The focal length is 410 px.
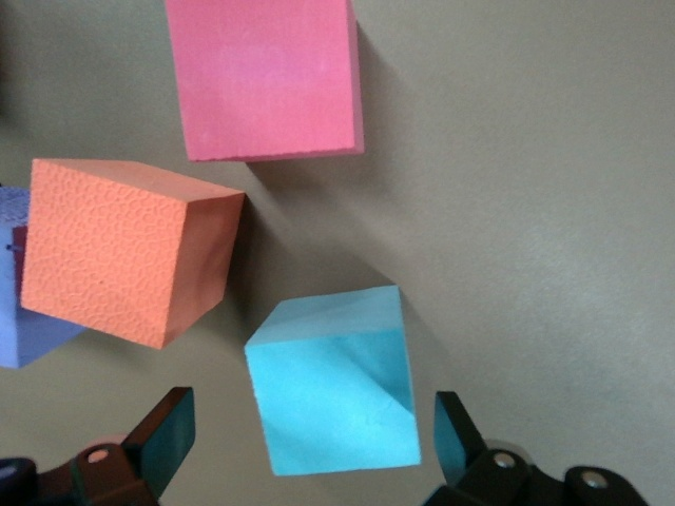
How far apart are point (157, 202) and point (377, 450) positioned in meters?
0.124

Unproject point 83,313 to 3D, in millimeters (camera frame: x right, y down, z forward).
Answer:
(-99, 22, 157)

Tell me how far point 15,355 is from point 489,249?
0.703 ft

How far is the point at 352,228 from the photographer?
20.3 cm

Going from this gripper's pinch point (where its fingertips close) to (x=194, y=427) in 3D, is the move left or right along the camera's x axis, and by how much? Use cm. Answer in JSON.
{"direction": "left", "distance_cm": 4.5}

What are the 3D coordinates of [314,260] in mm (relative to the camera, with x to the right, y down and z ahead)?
(-13, 2, 208)

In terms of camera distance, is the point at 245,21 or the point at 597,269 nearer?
the point at 245,21

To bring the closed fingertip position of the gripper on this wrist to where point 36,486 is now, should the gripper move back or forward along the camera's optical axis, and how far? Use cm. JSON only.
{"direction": "back", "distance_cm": 6.5}

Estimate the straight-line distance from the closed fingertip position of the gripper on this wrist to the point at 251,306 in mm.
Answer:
74

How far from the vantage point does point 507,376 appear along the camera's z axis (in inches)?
8.31

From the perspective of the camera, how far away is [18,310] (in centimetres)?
16.4

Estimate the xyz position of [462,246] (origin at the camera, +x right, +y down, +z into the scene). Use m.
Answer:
(0.059, -0.006, 0.199)

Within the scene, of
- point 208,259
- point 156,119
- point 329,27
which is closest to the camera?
point 329,27

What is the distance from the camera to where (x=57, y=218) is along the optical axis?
14.9cm

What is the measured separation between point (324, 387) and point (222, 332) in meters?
0.089

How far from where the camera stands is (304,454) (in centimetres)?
16.2

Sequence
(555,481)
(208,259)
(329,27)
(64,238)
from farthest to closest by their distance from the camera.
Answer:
(208,259), (64,238), (329,27), (555,481)

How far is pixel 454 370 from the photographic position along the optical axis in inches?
8.39

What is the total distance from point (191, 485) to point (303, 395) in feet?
0.474

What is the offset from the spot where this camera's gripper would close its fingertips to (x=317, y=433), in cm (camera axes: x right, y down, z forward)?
(0.1, 0.7, -0.4)

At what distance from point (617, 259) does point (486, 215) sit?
0.066m

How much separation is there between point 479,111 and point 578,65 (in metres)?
0.045

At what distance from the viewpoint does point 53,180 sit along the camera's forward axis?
146 mm

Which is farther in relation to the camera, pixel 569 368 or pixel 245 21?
pixel 569 368

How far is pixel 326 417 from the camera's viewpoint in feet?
0.519

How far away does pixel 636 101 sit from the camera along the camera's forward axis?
178 millimetres
